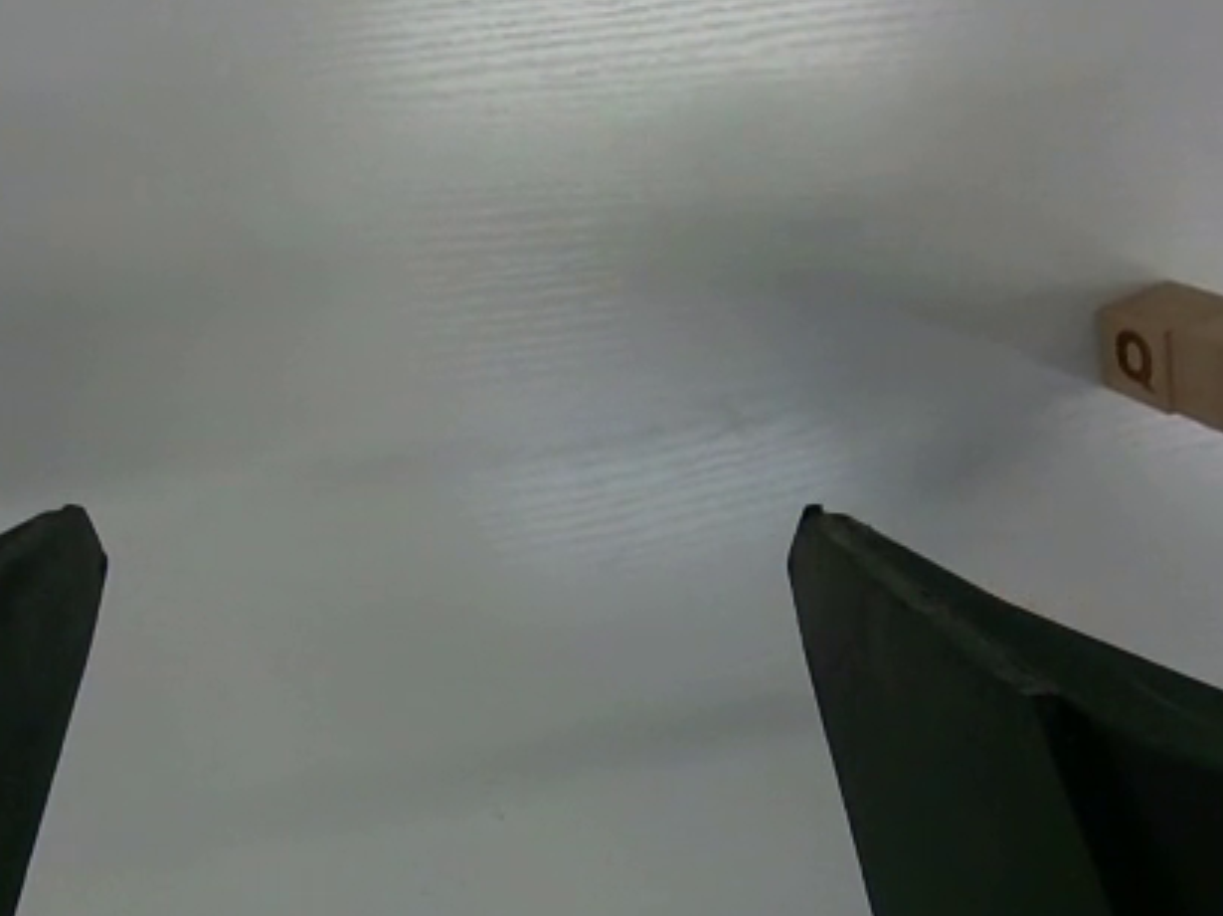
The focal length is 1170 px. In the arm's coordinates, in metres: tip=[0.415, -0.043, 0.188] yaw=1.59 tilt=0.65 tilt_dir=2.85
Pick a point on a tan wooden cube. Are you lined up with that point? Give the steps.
Tan wooden cube: at (1212, 353)
Going straight down, the gripper lands at: (312, 299)
Error right in the image: about 0.258 m
Error up in the image: about -0.020 m
Image right, in the arm's axes = (cos(yaw), sin(yaw)) = (cos(1.59), sin(1.59)) = (-0.019, 1.000)
Image up, in the arm's axes = (-sin(yaw), cos(yaw)) = (-1.000, -0.019)
Move = error right * image right + error up * image up = 0.258 * (-0.019, 1.000) + (-0.020) * (-1.000, -0.019) = (0.015, 0.258) m
Target = tip + move = (0.415, -0.043) + (0.015, 0.258) = (0.430, 0.215) m
Length of the move = sqrt(0.015^2 + 0.258^2) = 0.258 m
Lined up (within 0.02 m)? 0.258 >= 0.02, so no
